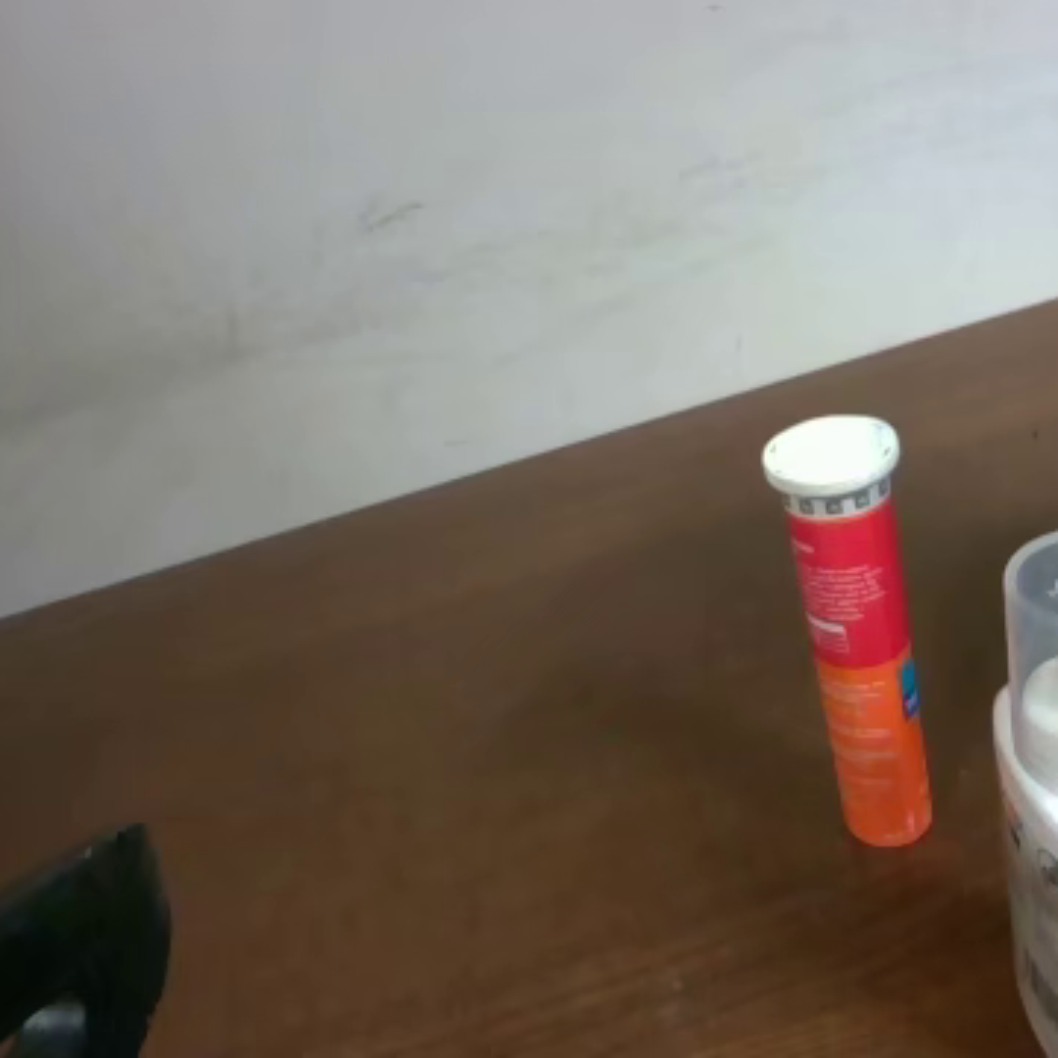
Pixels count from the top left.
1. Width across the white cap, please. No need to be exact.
About 3 cm.
